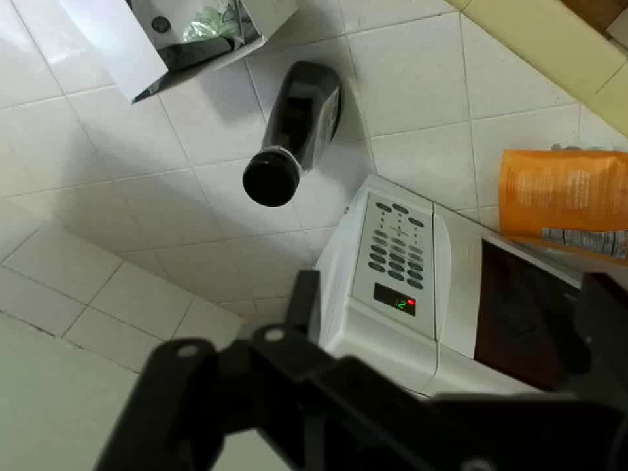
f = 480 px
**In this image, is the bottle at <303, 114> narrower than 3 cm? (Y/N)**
N

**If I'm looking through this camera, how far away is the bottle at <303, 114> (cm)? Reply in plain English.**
It's roughly 41.0 cm from the lens.

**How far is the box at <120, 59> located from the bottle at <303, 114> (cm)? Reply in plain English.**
~14.6 cm

